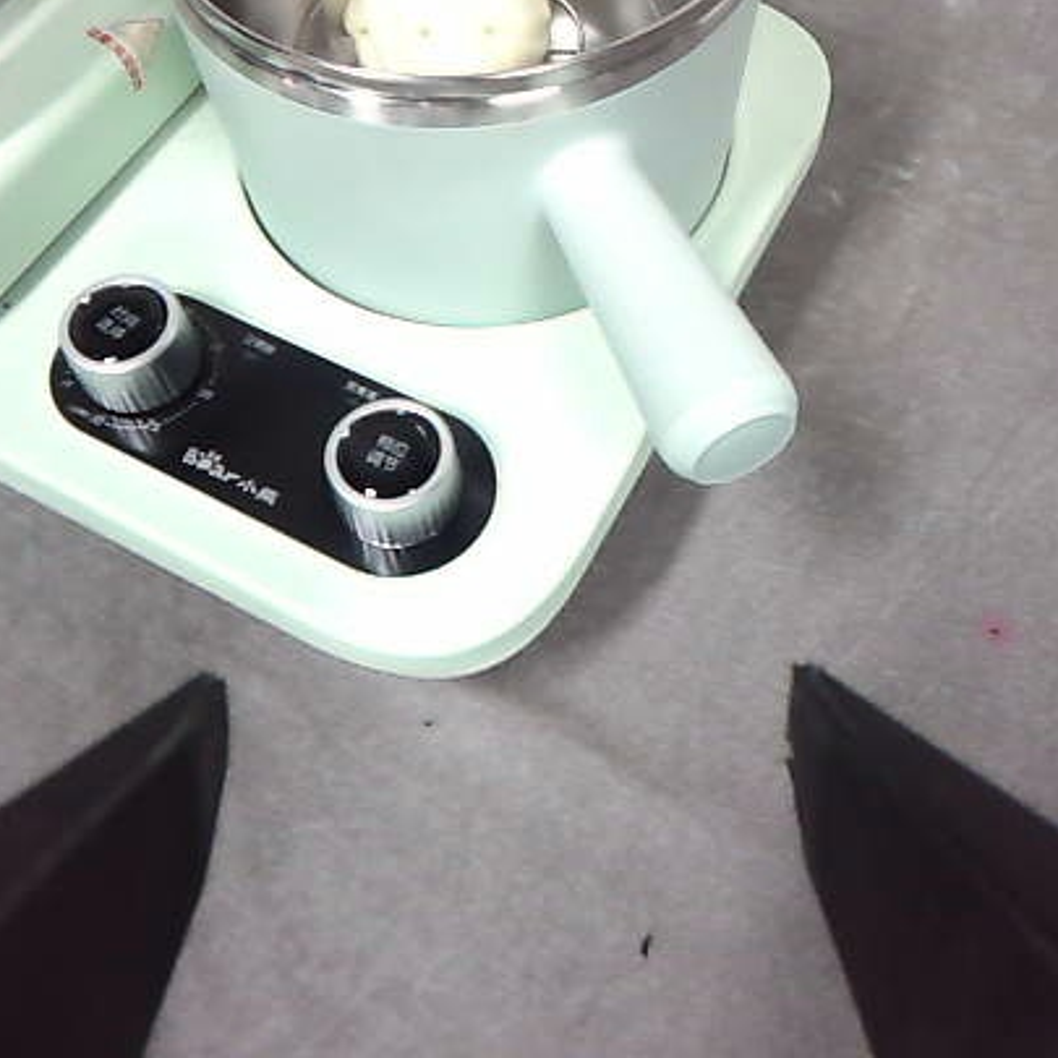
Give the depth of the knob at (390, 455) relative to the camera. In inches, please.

11.5

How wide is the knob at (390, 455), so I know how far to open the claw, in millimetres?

31

